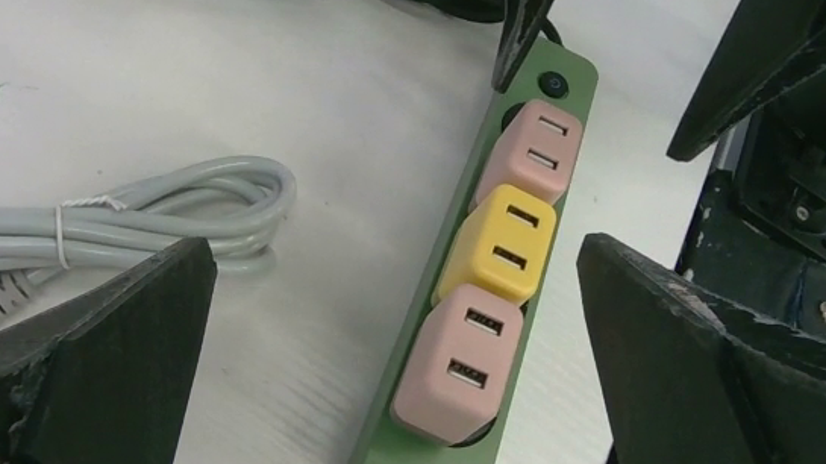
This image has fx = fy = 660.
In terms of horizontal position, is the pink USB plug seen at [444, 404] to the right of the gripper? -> yes
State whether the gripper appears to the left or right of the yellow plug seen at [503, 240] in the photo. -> left
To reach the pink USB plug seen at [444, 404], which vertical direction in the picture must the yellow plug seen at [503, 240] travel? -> down
